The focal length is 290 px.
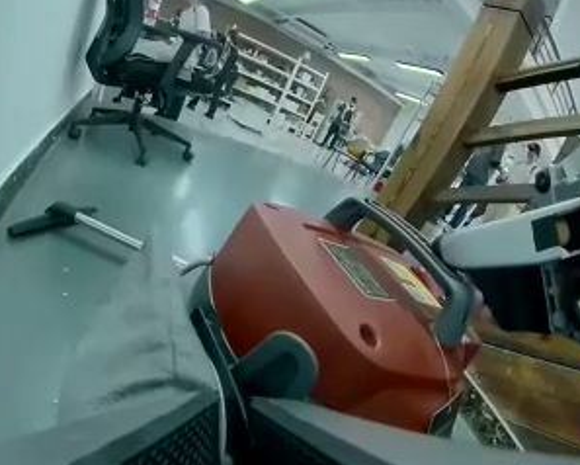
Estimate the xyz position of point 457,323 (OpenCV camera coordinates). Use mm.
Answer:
(106, 54, 173)

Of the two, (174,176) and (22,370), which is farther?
(174,176)

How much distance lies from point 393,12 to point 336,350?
17.291 ft

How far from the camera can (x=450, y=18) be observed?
323.2 centimetres

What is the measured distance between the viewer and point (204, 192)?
1.302m

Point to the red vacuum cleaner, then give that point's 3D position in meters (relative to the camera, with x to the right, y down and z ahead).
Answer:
(342, 317), at (0.026, 0.041, 0.142)

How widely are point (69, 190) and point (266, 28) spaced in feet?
17.301

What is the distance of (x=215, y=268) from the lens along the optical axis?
20.1 cm

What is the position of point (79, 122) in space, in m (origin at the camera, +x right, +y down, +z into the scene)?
(-0.974, -0.551, 1.138)

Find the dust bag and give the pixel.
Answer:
(122, 346)

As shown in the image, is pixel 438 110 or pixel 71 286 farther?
pixel 438 110

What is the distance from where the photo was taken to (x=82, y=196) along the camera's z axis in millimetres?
817

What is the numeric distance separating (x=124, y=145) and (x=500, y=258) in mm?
1603

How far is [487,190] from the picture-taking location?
0.852 metres

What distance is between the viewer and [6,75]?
16.67 inches

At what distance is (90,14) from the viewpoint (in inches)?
40.43

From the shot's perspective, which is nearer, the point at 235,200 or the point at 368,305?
the point at 368,305

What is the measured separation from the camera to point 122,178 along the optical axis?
1.050m

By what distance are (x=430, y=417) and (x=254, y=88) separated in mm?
5343
